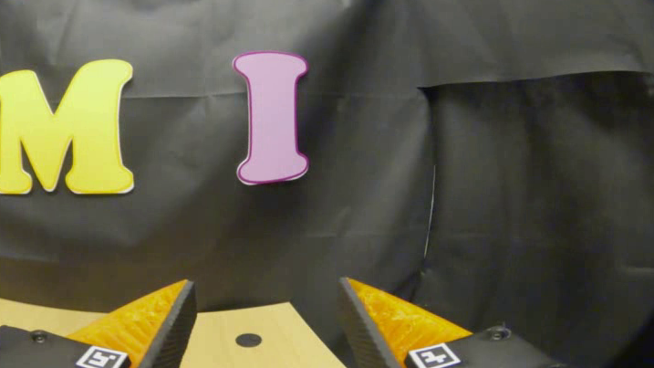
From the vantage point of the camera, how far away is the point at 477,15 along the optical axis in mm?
540

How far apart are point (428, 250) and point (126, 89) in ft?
2.928

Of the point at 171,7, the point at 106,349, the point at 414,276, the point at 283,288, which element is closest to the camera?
the point at 106,349

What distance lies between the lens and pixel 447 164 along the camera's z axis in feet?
2.495

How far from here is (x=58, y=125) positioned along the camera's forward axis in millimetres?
377

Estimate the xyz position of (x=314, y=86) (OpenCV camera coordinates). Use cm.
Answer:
(-2.2, -24.2, 61.2)

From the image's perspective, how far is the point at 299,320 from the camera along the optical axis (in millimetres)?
619

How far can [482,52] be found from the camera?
574 mm

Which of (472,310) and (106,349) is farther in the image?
(472,310)

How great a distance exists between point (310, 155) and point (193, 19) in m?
0.434

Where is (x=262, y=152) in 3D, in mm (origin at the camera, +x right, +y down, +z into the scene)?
(-130, -71, 577)

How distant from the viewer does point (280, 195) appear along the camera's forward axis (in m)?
0.622

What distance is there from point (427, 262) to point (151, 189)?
0.759 metres

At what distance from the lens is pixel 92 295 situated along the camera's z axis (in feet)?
1.496

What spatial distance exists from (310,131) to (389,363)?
1.917 feet

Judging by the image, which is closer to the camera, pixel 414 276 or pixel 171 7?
pixel 171 7

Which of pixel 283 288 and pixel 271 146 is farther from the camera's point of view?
pixel 283 288

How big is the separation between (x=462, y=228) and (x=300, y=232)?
45.0cm

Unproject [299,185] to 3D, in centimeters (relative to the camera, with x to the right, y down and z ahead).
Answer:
(-5.9, 0.5, 64.0)

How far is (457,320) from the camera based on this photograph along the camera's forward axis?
29.52 inches

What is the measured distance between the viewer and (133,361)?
0.061 metres

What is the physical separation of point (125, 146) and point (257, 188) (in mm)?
286

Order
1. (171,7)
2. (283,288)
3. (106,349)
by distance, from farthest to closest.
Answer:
(283,288)
(171,7)
(106,349)
